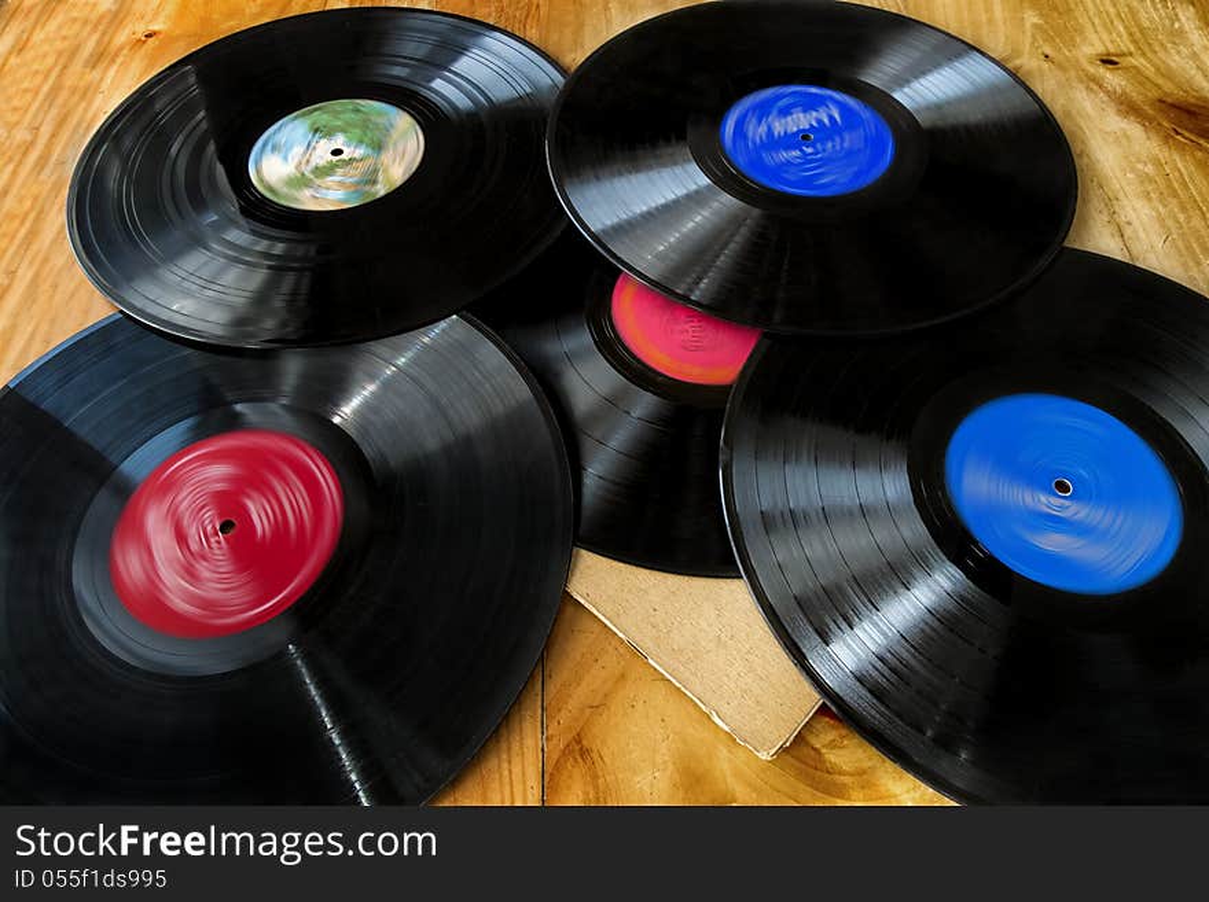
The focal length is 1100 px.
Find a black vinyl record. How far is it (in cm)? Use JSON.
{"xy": [319, 177], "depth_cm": 59.4}
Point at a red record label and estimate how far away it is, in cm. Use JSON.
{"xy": [227, 534], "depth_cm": 47.6}
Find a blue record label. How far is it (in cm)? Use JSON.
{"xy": [1064, 493], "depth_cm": 47.0}
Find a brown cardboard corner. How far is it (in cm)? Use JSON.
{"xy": [702, 647], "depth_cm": 46.9}
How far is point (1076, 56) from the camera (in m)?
0.708
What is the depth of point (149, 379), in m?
0.522
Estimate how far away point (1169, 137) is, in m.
0.655
